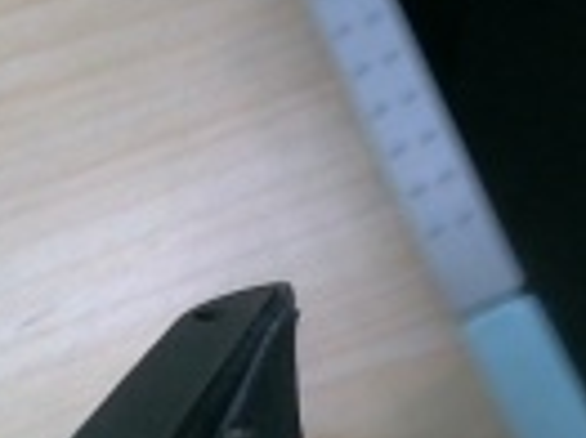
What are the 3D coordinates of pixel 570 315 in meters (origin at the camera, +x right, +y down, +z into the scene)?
(0.058, 0.020, 0.198)

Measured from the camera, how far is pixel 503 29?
0.659 feet

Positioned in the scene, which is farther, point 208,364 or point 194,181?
point 194,181

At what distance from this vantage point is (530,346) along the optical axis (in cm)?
12.6

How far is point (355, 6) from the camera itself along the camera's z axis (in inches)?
5.29

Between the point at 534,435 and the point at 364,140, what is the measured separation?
0.334ft

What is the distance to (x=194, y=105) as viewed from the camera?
0.218 meters

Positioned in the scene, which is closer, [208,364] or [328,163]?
[208,364]

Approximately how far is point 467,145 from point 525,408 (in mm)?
84

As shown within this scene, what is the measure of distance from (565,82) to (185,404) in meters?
0.147

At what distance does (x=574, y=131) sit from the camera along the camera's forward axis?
0.201 metres

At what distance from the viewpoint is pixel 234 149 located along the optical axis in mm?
216

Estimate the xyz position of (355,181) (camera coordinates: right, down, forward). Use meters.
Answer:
(0.014, -0.008, 0.214)

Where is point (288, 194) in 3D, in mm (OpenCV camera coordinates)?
(0, -5, 214)

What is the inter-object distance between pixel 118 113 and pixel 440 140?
0.105m

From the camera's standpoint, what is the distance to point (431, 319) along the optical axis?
0.209m

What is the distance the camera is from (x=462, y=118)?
0.200 meters

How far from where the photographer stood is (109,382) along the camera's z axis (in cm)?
21.2

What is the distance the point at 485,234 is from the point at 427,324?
0.273 feet

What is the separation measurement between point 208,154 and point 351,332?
49 mm
